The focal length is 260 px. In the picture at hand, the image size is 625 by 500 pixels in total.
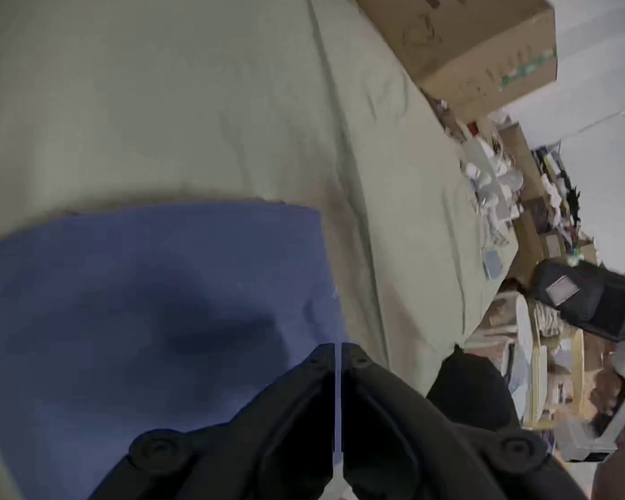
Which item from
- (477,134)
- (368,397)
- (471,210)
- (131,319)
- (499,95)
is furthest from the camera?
(477,134)

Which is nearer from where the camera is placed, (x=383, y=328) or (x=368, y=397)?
(x=368, y=397)

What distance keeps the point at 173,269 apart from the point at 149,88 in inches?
6.05

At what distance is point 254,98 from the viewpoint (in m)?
0.219

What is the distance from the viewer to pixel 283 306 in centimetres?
17.2

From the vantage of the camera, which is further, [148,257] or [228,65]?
[228,65]

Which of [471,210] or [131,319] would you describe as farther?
[471,210]

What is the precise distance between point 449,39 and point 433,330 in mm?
751

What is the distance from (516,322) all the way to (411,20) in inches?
43.66

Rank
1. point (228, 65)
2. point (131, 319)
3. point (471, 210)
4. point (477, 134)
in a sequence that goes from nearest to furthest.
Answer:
point (131, 319), point (228, 65), point (471, 210), point (477, 134)

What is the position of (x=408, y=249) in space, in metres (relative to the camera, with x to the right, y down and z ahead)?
(0.116, 0.000, 0.297)

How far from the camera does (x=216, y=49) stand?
20.5cm

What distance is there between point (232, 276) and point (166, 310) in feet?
0.152

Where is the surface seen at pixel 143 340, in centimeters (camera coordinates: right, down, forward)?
(-9.6, 5.1, 12.0)

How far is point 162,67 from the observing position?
0.546 feet

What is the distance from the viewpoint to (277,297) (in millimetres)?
172

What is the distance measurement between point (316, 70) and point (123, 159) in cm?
27.8

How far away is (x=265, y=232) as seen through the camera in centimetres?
18.3

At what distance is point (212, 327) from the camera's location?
14.4 cm

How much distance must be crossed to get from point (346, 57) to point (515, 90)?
2.642 feet

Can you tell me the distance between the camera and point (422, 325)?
10.83 inches

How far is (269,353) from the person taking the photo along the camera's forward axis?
0.156 meters

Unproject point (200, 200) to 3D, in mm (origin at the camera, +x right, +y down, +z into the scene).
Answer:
(-78, -34, 166)
